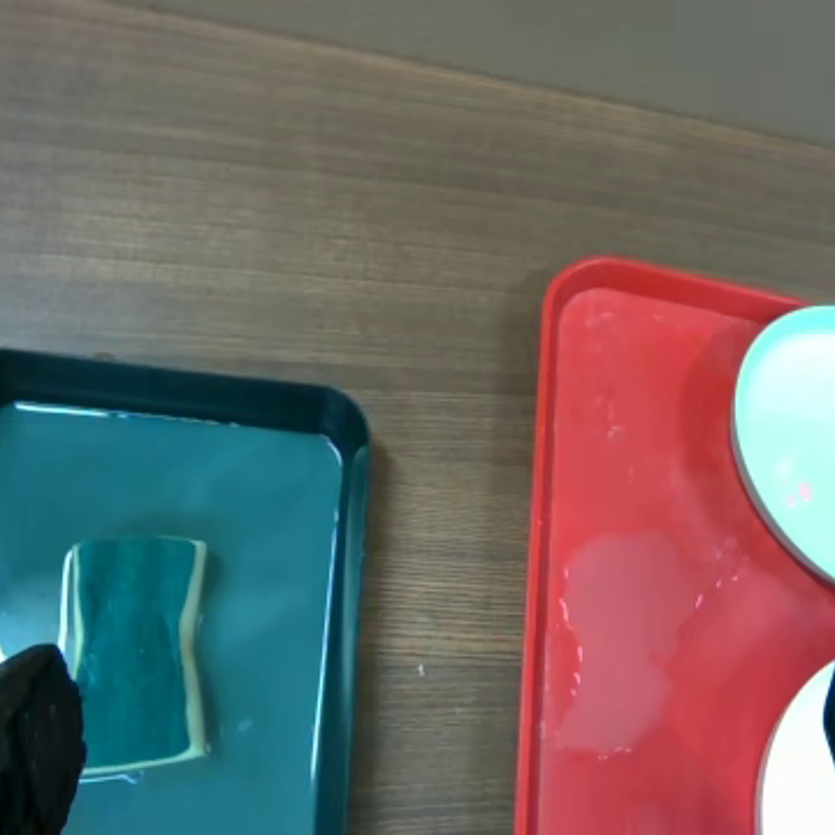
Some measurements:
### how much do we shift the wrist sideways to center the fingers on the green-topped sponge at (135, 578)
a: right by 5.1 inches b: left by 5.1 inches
b

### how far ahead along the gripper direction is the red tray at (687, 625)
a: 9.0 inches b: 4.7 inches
a

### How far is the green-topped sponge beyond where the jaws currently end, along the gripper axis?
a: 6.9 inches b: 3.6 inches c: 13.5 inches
a

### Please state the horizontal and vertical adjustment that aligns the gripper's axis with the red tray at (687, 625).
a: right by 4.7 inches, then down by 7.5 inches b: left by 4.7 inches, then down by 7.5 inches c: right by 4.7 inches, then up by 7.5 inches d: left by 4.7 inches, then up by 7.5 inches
a

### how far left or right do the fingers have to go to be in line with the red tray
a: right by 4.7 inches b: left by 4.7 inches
a

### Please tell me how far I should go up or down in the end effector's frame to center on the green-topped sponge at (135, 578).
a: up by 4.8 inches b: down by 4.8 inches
b

